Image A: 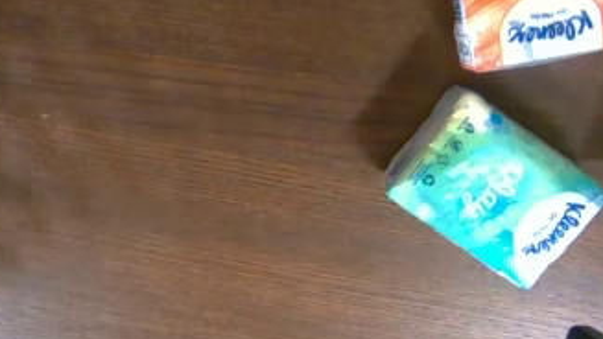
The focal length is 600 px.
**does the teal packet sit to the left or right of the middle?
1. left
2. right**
2

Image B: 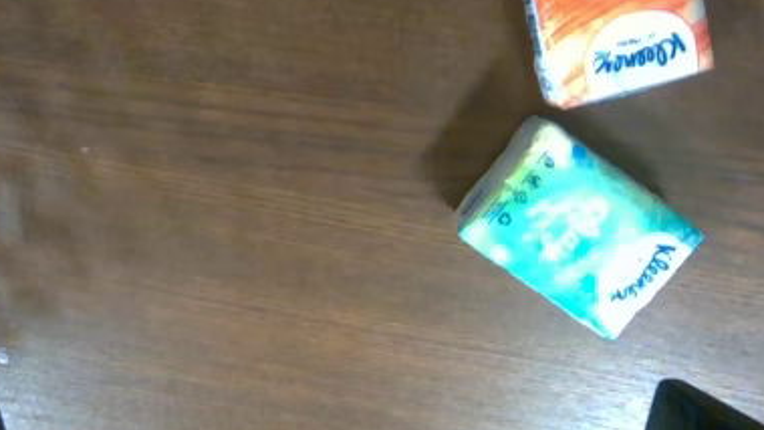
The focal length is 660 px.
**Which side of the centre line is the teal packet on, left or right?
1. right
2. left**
1

